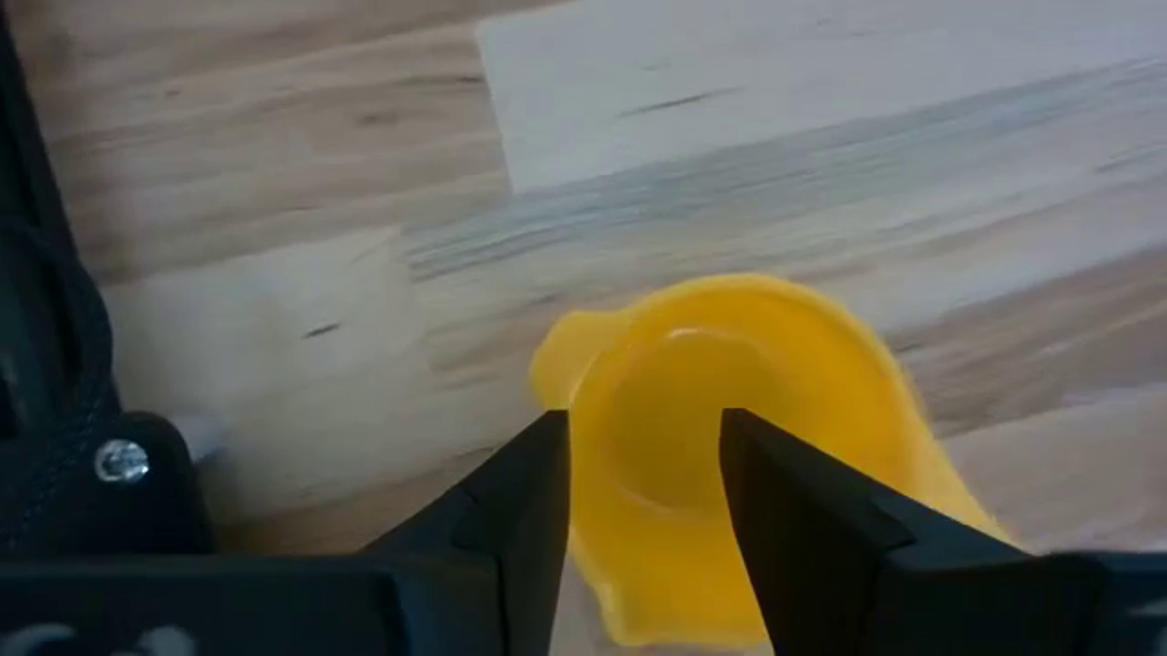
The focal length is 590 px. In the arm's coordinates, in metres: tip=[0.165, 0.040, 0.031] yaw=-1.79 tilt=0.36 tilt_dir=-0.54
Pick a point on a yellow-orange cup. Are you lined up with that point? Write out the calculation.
Yellow-orange cup: pixel (671, 420)
Spot straight below the gripper: (617, 415)
Offset right in the image: about 0.013 m
Offset up in the image: about -0.001 m
Image right, in the arm's axes = (cos(yaw), sin(yaw)) = (cos(-1.79), sin(-1.79)) = (-0.217, -0.976)
Image up, in the arm's axes = (-sin(yaw), cos(yaw)) = (0.976, -0.217)
Move = offset right * image right + offset up * image up = 0.013 * (-0.217, -0.976) + (-0.001) * (0.976, -0.217) = (-0.004, -0.012) m
New position = tip + move = (0.165, 0.040) + (-0.004, -0.012) = (0.161, 0.028) m
Length of the move = sqrt((-0.004)^2 + (-0.012)^2) = 0.013 m
Lined up (within 0.02 m)? 0.013 < 0.02, so yes
